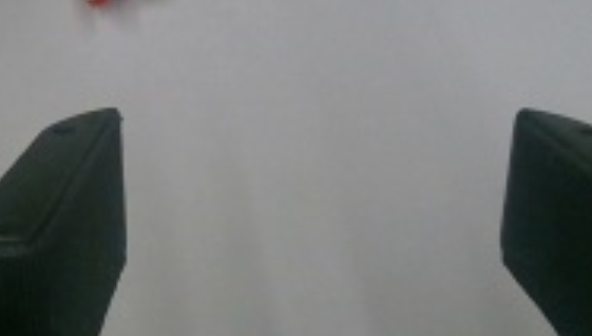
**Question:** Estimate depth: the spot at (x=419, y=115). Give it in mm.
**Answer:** 227 mm

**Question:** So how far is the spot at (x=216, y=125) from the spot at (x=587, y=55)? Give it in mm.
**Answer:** 136 mm

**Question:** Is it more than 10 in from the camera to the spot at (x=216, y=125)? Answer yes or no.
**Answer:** No

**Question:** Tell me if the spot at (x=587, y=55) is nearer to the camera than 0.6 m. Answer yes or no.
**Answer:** Yes

